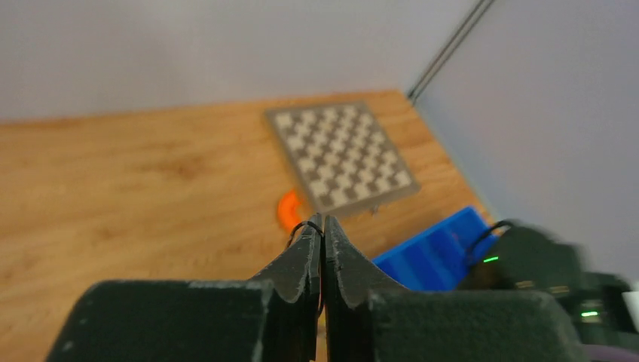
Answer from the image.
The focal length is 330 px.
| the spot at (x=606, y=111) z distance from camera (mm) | 674 |
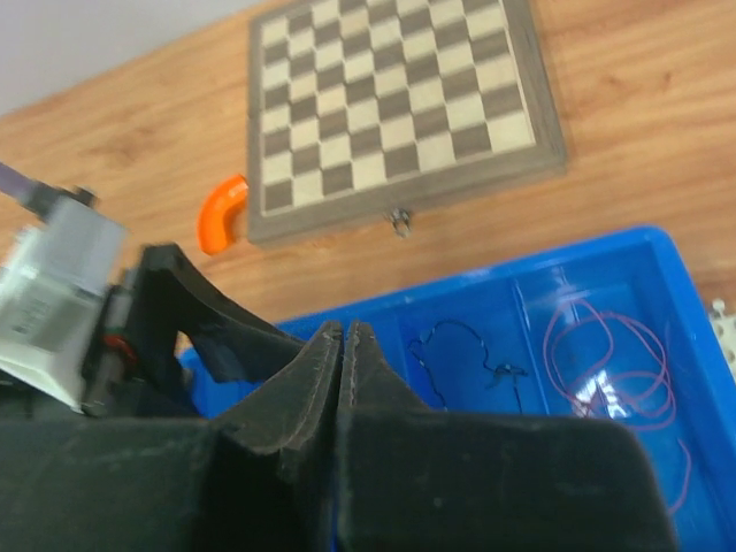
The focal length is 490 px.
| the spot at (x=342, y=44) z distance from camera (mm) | 500 |
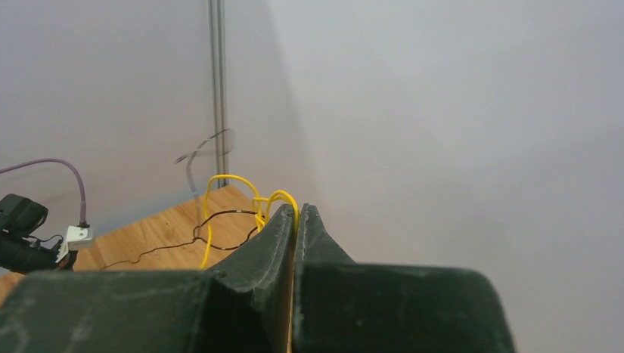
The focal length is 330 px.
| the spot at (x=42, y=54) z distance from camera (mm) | 646 |
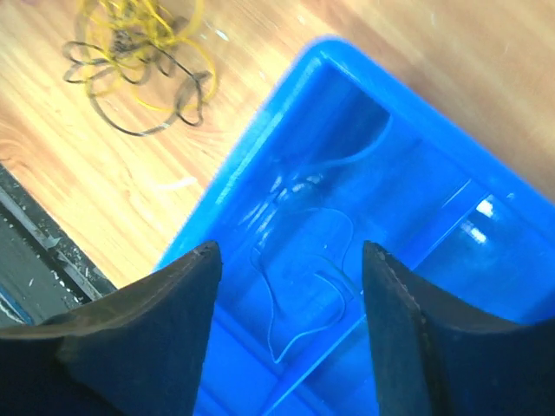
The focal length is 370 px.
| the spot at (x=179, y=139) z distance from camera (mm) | 267 |
